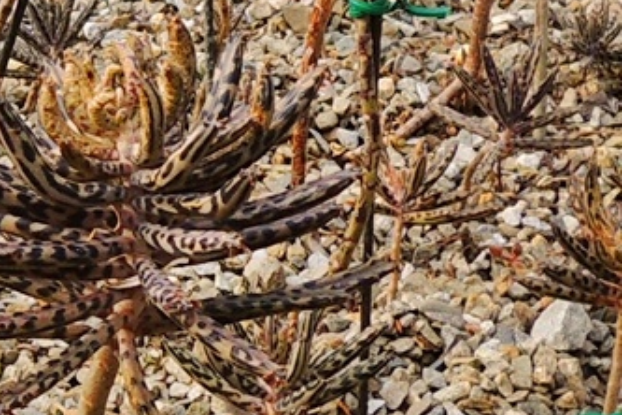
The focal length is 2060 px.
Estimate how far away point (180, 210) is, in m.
0.875
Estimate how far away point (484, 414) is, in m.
1.251
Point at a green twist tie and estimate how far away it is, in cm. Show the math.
Location: (396, 2)
Edge pixels: (348, 10), (449, 8)
Apparent span = √((449 - 348)² + (10 - 8)²) = 101 px
Physical span ≈ 5.2 cm
Depth = focal length · physical span / apparent span = 2060 · 5.2 / 101 = 106.1 cm
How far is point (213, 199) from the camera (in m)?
0.873
